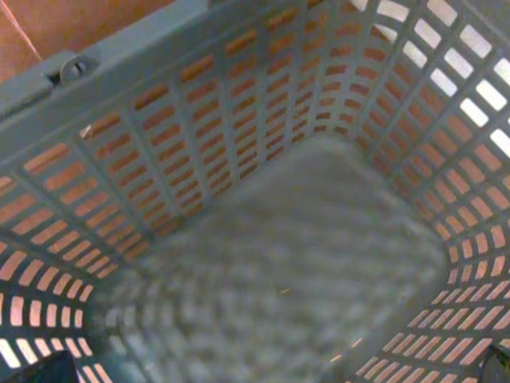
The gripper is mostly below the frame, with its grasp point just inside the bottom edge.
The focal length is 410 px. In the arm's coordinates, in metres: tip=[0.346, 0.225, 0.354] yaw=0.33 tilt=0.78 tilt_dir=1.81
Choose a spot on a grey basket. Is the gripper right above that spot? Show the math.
Grey basket: at (276, 308)
Spot straight below the gripper: (249, 365)
Offset right in the picture: about 0.027 m
Offset up in the picture: about 0.058 m
Picture right, in the arm's axes = (cos(yaw), sin(yaw)) = (cos(0.33), sin(0.33)) = (0.946, 0.324)
Picture up, in the arm's axes = (-sin(yaw), cos(yaw)) = (-0.324, 0.946)
Move = offset right * picture right + offset up * picture up = 0.027 * (0.946, 0.324) + 0.058 * (-0.324, 0.946) = (0.007, 0.064) m
New position = tip + move = (0.346, 0.225) + (0.007, 0.064) = (0.353, 0.289) m
Distance to move = sqrt(0.007^2 + 0.064^2) = 0.064 m
Lined up (within 0.02 m)? 0.064 >= 0.02, so no
